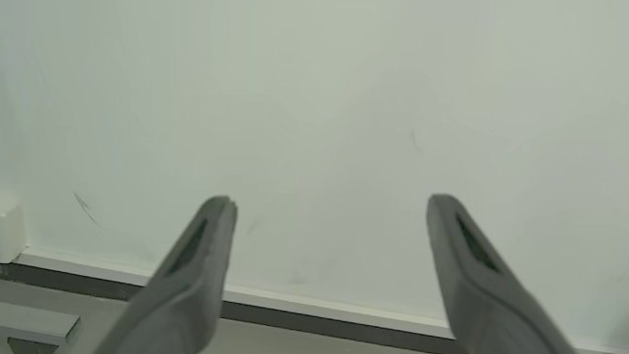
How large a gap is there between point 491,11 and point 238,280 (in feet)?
1.757

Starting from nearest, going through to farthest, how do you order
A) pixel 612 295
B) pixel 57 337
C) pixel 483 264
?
pixel 483 264 < pixel 57 337 < pixel 612 295

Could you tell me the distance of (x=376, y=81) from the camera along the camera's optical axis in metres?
0.599

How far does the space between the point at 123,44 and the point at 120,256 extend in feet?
1.121

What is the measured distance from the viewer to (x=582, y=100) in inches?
23.11

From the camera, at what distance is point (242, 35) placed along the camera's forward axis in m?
0.587

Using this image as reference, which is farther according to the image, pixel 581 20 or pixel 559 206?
pixel 559 206

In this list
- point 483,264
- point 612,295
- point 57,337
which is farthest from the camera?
point 612,295

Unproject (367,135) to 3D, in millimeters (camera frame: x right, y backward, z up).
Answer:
(72, -632, 56)

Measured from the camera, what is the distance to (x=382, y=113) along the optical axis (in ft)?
2.023

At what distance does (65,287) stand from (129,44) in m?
0.432

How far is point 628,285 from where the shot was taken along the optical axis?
0.707 meters

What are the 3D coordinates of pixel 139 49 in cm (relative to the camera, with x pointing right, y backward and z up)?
(-22.7, -60.6, 16.5)

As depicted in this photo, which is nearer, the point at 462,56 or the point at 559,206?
the point at 462,56

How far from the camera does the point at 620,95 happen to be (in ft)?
1.901

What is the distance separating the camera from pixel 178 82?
2.038 feet

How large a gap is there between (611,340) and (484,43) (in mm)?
549

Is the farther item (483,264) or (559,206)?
(559,206)

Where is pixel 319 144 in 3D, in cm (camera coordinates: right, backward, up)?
(0.7, -64.4, 4.5)

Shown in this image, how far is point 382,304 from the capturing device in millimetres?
760

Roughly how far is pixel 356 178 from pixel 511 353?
59.4 cm

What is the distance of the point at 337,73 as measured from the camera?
0.598 m

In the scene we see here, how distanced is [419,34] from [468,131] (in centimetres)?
14.6
